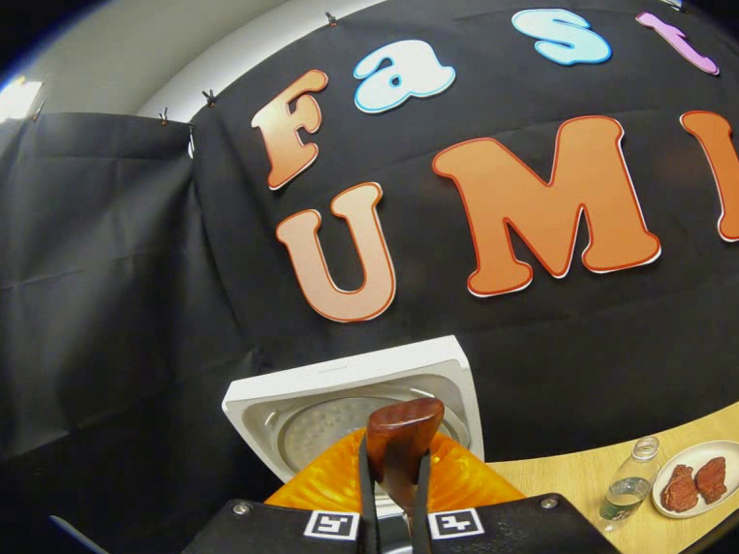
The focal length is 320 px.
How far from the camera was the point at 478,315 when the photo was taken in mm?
534

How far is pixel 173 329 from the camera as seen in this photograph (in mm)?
653

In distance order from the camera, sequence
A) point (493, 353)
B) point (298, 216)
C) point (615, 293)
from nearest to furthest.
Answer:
point (615, 293)
point (493, 353)
point (298, 216)

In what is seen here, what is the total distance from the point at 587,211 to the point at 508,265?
0.587 feet

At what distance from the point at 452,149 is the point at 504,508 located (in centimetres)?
58.0

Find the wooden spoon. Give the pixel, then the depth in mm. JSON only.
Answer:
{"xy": [401, 443], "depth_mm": 99}

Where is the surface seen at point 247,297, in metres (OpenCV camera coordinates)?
(-0.342, 0.063, 0.826)

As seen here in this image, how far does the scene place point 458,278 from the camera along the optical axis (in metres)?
0.549

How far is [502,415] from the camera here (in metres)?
0.525

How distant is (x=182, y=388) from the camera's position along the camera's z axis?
23.16 inches

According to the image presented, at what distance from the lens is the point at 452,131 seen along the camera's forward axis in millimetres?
511

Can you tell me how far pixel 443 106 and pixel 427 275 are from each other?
1.262 feet

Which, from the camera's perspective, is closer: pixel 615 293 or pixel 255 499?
pixel 615 293

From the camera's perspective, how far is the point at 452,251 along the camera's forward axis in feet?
1.803

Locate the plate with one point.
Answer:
(737, 462)

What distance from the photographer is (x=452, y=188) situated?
53.1 centimetres

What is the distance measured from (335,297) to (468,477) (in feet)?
2.073

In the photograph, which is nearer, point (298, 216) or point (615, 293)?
point (615, 293)

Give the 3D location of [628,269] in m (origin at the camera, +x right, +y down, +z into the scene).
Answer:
(0.430, -0.019, 0.389)

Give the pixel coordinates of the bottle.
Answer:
(627,490)
